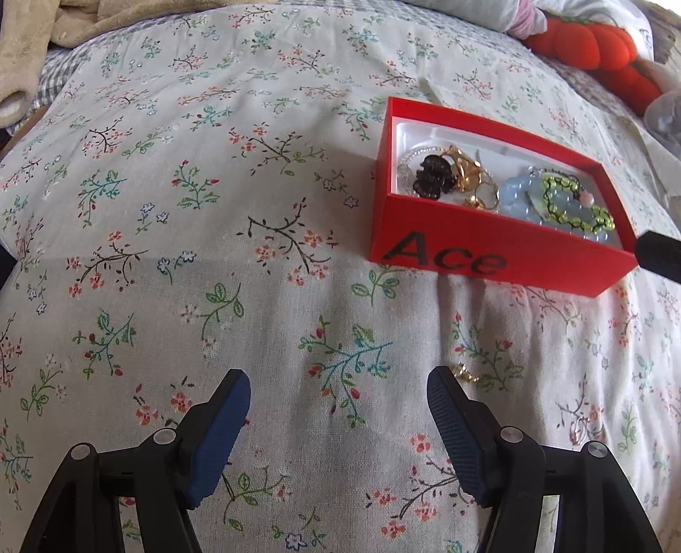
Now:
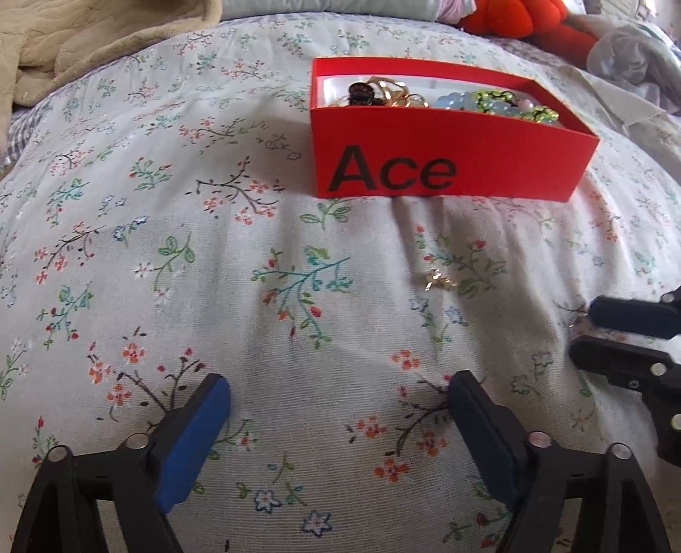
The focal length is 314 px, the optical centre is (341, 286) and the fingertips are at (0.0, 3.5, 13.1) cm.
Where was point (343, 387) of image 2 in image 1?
[369, 463]
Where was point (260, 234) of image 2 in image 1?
[311, 298]
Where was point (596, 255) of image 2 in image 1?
[605, 358]
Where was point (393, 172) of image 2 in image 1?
[447, 257]
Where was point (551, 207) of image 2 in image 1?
[580, 303]
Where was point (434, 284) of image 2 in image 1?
[458, 376]
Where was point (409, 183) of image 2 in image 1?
[459, 266]
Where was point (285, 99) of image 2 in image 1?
[346, 120]
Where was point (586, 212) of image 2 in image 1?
[608, 309]
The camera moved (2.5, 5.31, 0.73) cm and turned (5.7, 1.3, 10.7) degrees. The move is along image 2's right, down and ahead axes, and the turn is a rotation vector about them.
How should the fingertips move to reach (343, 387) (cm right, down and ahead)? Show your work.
Same point in image 1: (369, 463)
Lens distortion: too large to triangulate
Depth by eye ≈ 11.4 cm
Right of the camera = (x - centre x) · depth / focal length = (343 - 341) · 11.4 / 314 = 0.1 cm
Down from the camera = (y - centre y) · depth / focal length = (387 - 286) · 11.4 / 314 = 3.7 cm
From the fingertips = (right, down, depth) - fingertips = (0.1, 3.7, 11.4) - (0.0, 3.5, 13.1) = (0.1, 0.2, -1.7) cm
Would closing now pinch that exact spot? yes
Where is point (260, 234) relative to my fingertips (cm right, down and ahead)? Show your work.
Same point in image 1: (311, 298)
Lens distortion: small
Corrected for the turn = (311, 298) rotated by (-5.7, -1.3, -10.7) degrees = (309, 336)
Disparity in y = 336 - 234 = 102 px
Pixels from centre = 336 - 286 = 50 px
Depth = (focal length · move down - pixels from centre · move ahead) / disparity = (314 · 5.31 - 50 · 0.73) / 102 = (1667.34 - 36.5) / 102 = 1630.84 / 102 = 16.0 cm
Right of the camera ≈ -4.3 cm
Down from the camera ≈ -2.7 cm
From the fingertips = (right, down, depth) - fingertips = (-4.3, -2.7, 16.0) - (0.0, 3.5, 13.1) = (-4.3, -6.2, 2.9) cm
Would closing now pinch that exact spot? no
